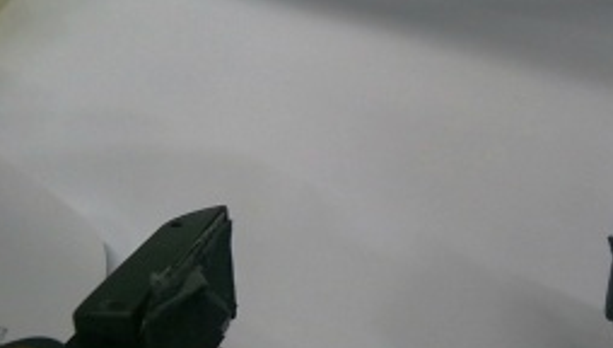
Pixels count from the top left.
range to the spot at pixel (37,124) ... 0.223 m
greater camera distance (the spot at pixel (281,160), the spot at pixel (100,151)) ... the spot at pixel (100,151)
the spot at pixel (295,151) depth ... 0.170 m
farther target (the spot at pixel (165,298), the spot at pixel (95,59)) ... the spot at pixel (95,59)
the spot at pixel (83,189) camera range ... 0.194 m
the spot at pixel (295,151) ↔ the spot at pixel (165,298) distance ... 0.102 m
